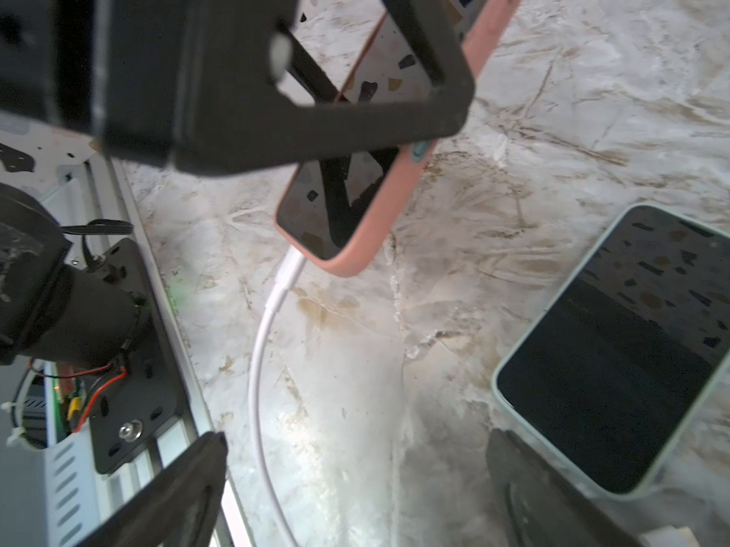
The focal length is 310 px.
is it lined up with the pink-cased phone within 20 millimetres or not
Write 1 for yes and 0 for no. 0
